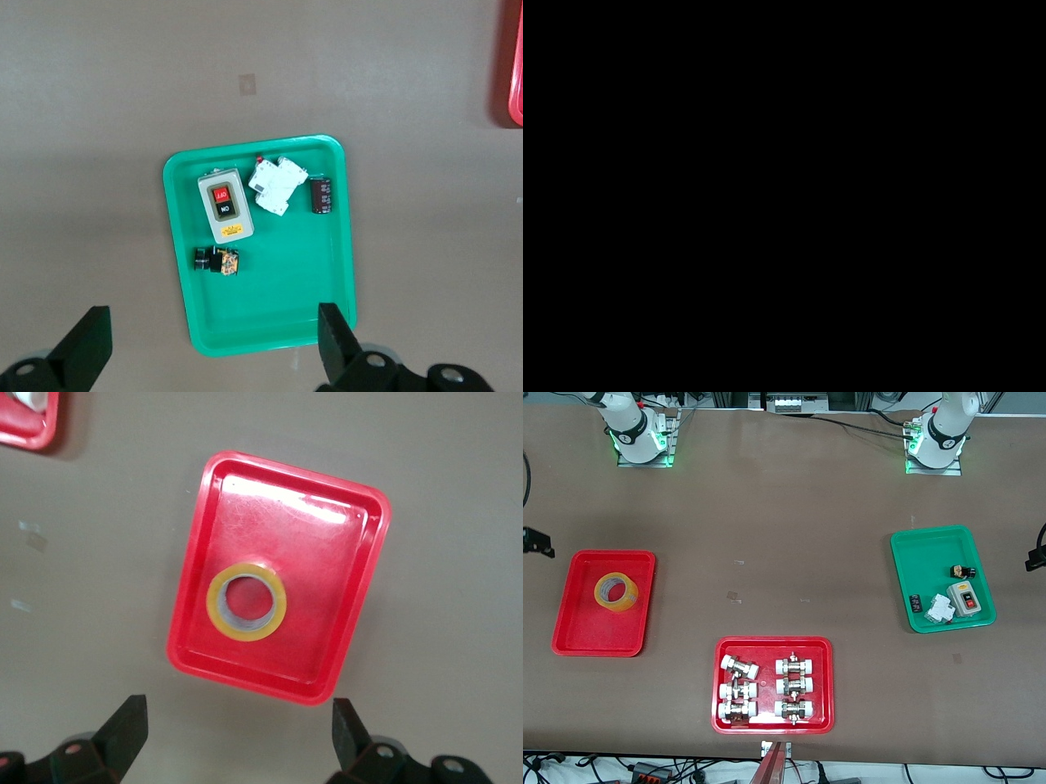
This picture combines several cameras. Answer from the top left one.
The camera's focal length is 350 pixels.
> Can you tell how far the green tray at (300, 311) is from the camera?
The green tray at (300, 311) sits about 57.7 cm away.
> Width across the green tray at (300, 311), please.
Around 26.4 cm across.
